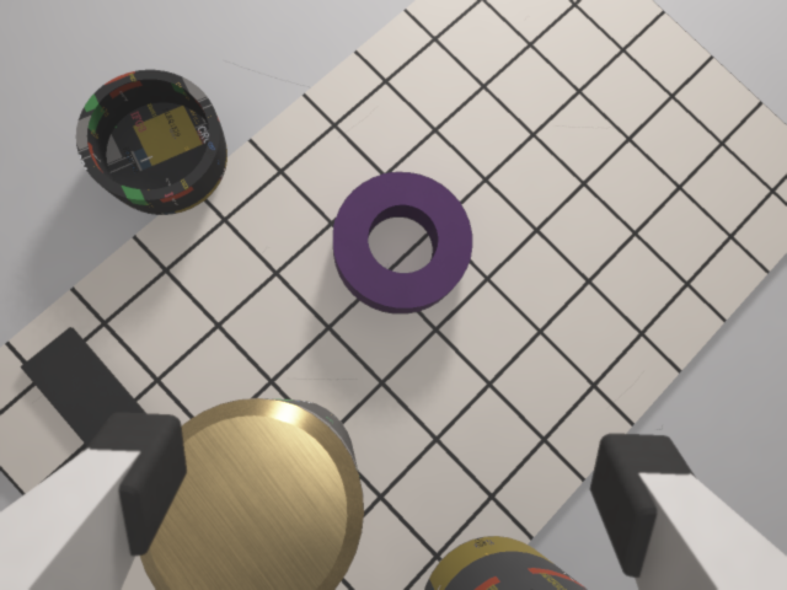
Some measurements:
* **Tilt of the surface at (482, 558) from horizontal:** 90°
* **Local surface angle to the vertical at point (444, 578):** 0°
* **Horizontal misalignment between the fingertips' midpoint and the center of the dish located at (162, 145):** 16 centimeters
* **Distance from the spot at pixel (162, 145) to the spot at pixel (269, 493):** 20 centimeters
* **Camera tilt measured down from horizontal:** 79°
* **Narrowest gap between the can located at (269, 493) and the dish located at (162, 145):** 10 centimeters
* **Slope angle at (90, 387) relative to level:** 0°
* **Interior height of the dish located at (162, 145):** 2 centimeters
